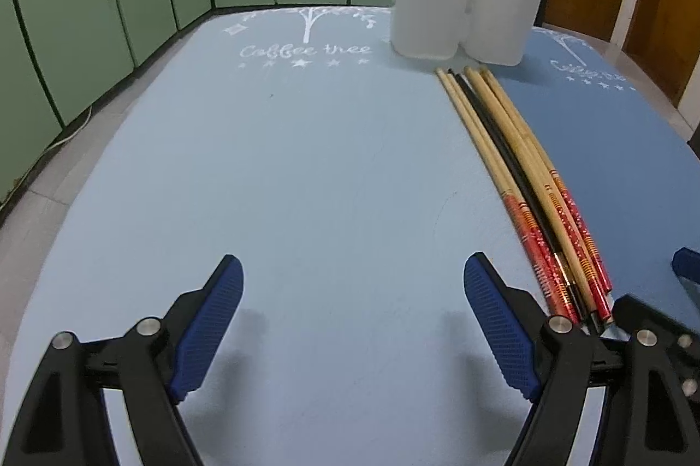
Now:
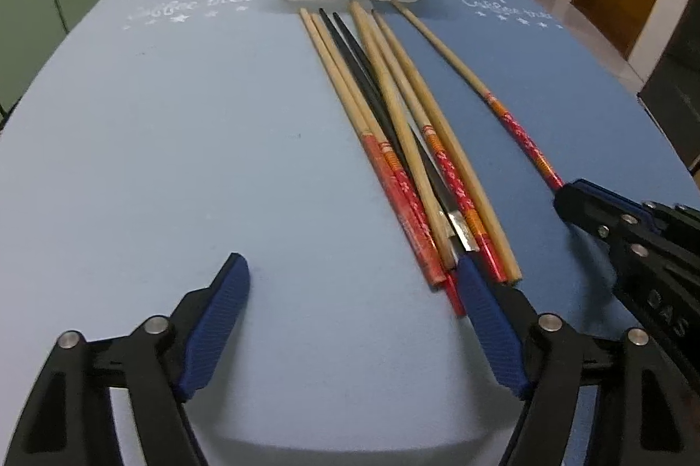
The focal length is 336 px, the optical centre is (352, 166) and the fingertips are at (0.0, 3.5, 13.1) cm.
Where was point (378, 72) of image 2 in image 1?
[510, 135]
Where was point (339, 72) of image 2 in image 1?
[480, 134]
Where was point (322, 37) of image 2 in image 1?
[461, 99]
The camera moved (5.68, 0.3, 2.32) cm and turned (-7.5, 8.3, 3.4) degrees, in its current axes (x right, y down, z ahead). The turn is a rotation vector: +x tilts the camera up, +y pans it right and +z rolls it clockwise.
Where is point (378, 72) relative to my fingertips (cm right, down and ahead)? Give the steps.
Match in image 1: (510, 135)
Lens distortion: too large to triangulate
Depth ~ 19.6 cm
Right of the camera ~ 1.6 cm
Down from the camera ~ -5.7 cm
Offset = (right, down, depth) - fingertips = (1.6, -5.7, 19.6) - (0.0, 3.5, 13.1) = (1.6, -9.2, 6.5) cm
Between the fingers? no
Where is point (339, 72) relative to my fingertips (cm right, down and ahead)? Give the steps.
Match in image 1: (480, 134)
Lens distortion: too large to triangulate
Depth ~ 19.9 cm
Right of the camera = (x - centre x) * depth / focal length = (339 - 352) * 19.9 / 336 = -0.8 cm
Down from the camera = (y - centre y) * depth / focal length = (72 - 166) * 19.9 / 336 = -5.6 cm
Offset = (right, down, depth) - fingertips = (-0.8, -5.6, 19.9) - (0.0, 3.5, 13.1) = (-0.8, -9.1, 6.8) cm
Between the fingers? no
